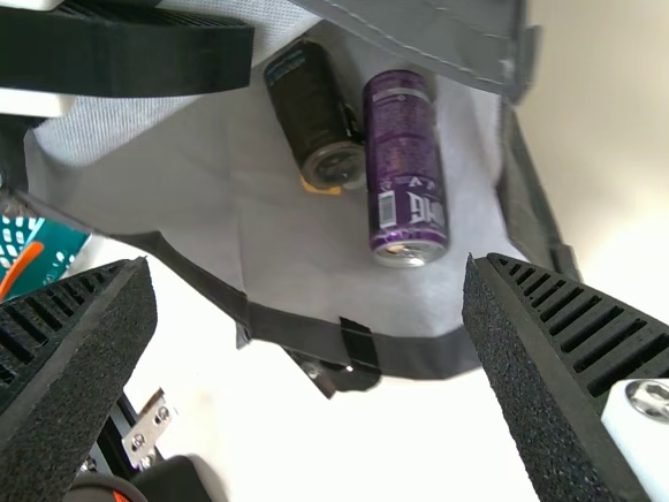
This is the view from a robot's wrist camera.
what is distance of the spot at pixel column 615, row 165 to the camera 0.322 meters
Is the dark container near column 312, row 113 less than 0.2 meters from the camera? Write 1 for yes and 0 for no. 0
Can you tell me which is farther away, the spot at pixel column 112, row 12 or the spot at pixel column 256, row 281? the spot at pixel column 256, row 281
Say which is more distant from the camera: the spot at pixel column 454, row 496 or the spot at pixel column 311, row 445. the spot at pixel column 311, row 445
